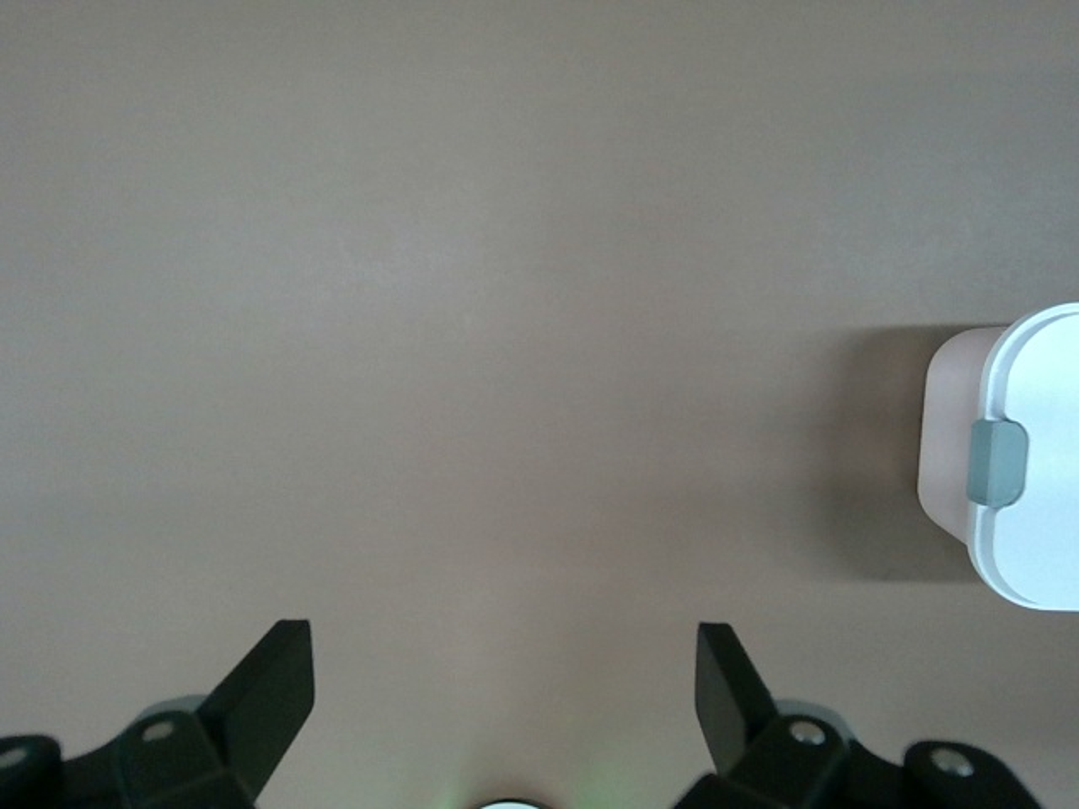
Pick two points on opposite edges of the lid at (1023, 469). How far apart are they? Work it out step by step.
True size ≈ 22.1 cm
Endpoints: (1023, 319), (1023, 604)
Apparent size = 604 − 319 = 285 px
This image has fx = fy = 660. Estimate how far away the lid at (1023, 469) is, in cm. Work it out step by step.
Distance = focal length × true size ÷ apparent size = 660 × 22.1 ÷ 285 = 51.2 cm
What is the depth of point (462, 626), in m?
0.69
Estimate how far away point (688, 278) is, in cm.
63.0
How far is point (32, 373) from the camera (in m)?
0.67
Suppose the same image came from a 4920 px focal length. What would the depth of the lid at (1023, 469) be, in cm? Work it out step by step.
Distance = focal length × true size ÷ apparent size = 4920 × 22.1 ÷ 285 = 381.5 cm
